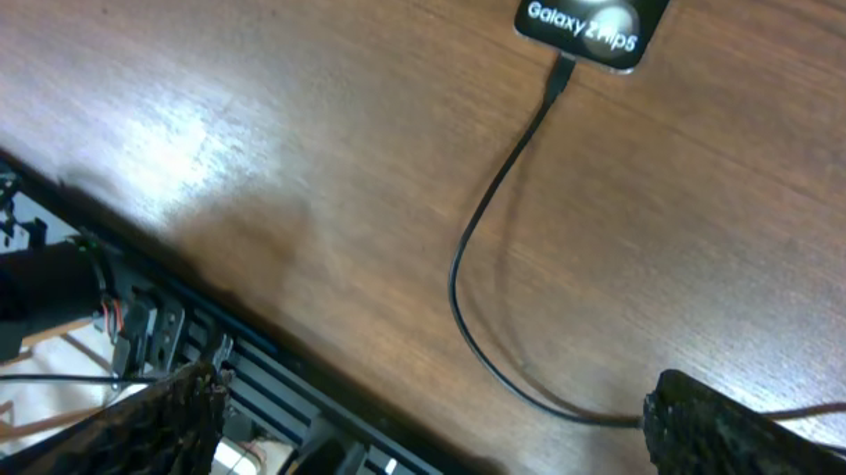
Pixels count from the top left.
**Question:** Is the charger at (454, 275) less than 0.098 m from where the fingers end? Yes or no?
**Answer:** no

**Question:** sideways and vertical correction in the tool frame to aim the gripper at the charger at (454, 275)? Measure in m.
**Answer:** right 0.008; down 0.080

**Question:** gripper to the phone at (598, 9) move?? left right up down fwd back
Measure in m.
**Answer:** right 0.081; up 0.076; forward 0.187

